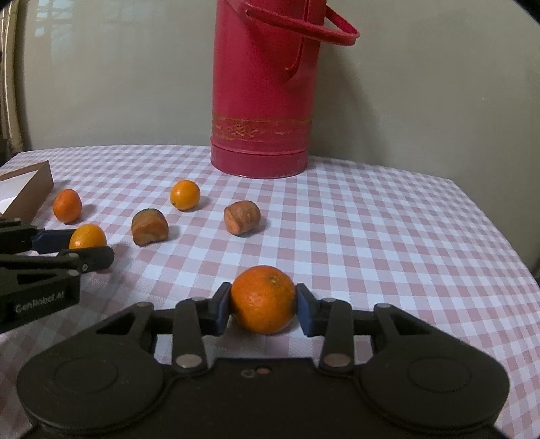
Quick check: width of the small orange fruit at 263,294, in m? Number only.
0.033

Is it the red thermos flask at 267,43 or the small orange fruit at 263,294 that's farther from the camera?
red thermos flask

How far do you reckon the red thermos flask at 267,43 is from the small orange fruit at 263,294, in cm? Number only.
27.1

